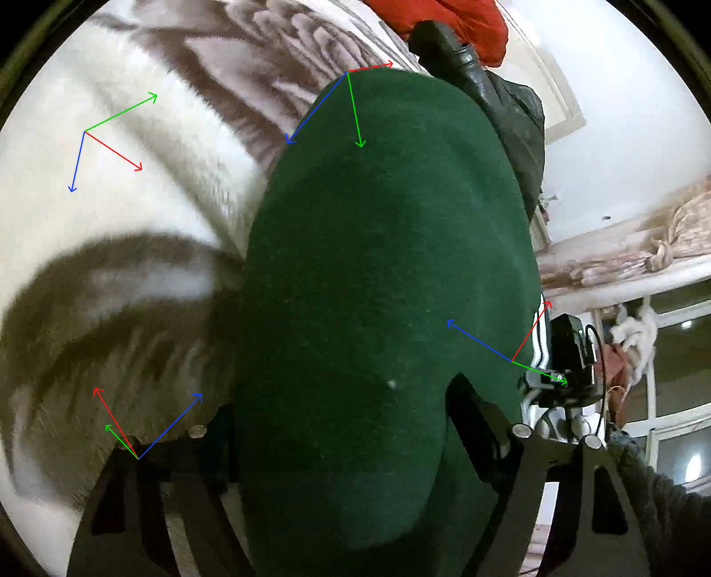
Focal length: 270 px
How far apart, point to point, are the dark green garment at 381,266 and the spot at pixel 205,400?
Approximately 3.6 inches
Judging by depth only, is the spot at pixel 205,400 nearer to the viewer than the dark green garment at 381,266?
Nope
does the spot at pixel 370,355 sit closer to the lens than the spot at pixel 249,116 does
Yep
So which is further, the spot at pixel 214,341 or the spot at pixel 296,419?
The spot at pixel 214,341
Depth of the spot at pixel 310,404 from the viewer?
Approximately 2.6 inches
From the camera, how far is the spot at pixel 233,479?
Approximately 2.5 inches
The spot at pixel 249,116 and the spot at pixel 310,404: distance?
Approximately 6.4 inches
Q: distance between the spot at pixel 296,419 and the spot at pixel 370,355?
Approximately 1.0 inches
